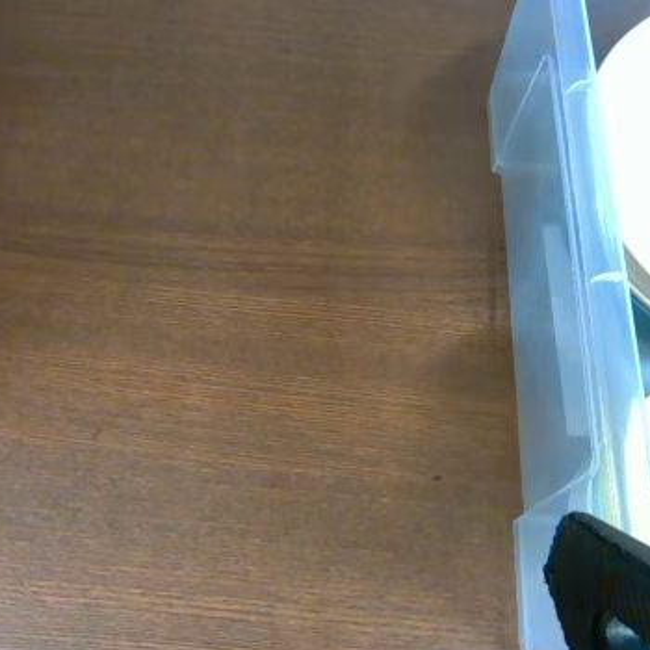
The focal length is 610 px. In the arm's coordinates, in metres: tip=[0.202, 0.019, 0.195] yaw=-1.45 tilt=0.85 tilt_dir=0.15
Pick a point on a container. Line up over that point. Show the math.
Container: pixel (578, 372)
Where the gripper would land: (277, 575)
Gap right in the picture ≈ 0.104 m
Gap up in the picture ≈ 0.064 m
Picture right, in the arm's axes = (cos(yaw), sin(yaw)) = (cos(-1.45), sin(-1.45)) = (0.121, -0.993)
Picture up, in the arm's axes = (-sin(yaw), cos(yaw)) = (0.993, 0.121)
Move = gap right × picture right + gap up × picture up = 0.104 × (0.121, -0.993) + 0.064 × (0.993, 0.121) = (0.076, -0.096) m
Target = tip + move = (0.202, 0.019) + (0.076, -0.096) = (0.278, -0.077) m
Length of the move = √(0.076² + (-0.096)²) = 0.122 m
Lined up to begin with (within 0.02 m)? 0.122 ≥ 0.02, so no
